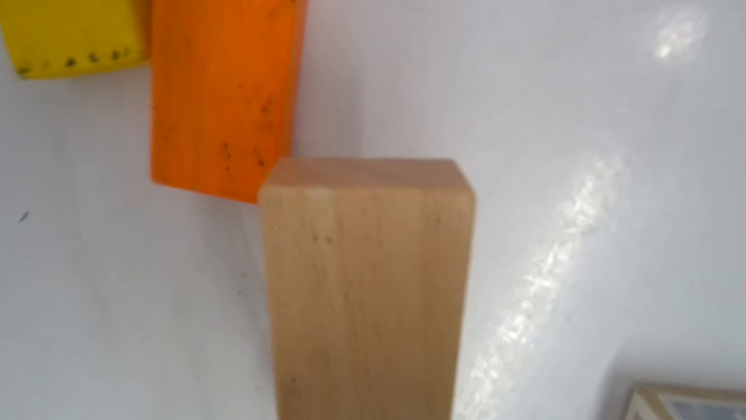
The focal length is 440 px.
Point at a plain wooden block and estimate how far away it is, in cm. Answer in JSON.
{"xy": [366, 226], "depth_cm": 5.8}
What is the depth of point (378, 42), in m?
0.098
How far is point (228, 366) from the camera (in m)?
0.129
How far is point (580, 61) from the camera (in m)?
0.096
